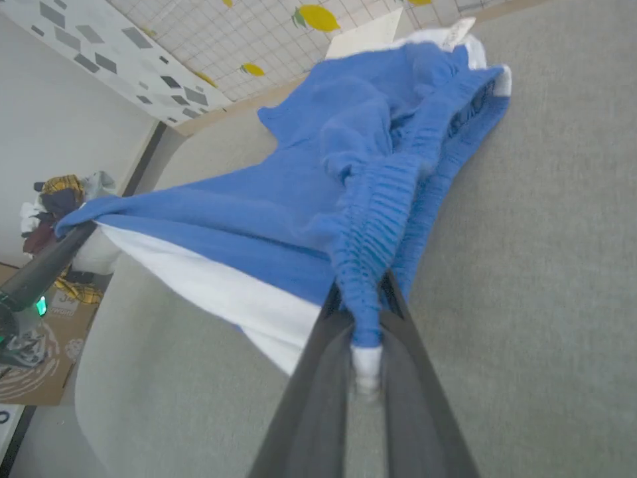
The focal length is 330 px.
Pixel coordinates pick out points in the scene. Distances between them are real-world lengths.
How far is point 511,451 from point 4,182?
2.078 metres

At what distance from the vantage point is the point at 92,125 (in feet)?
5.841

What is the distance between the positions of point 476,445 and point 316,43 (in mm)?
994

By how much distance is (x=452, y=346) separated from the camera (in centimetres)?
16.5

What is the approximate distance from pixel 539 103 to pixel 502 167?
0.162ft

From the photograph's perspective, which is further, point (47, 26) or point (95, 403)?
point (47, 26)

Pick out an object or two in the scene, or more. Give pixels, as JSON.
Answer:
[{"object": "gathered elastic waist", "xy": [369, 266]}, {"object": "small white tag", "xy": [459, 30]}]

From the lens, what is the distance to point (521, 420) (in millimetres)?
135

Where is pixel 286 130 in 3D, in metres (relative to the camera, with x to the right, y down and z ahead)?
(-0.032, -0.116, 0.353)

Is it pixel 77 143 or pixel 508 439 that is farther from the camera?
pixel 77 143

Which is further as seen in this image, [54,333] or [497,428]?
[54,333]

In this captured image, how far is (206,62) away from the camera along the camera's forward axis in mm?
1124

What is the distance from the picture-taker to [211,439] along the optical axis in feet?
0.873

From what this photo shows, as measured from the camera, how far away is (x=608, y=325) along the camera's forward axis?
12.5 centimetres

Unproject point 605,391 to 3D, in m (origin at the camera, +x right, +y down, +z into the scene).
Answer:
(0.116, 0.062, 0.119)

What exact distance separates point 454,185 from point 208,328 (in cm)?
24.9

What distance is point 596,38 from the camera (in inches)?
7.16

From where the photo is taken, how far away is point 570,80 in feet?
0.591
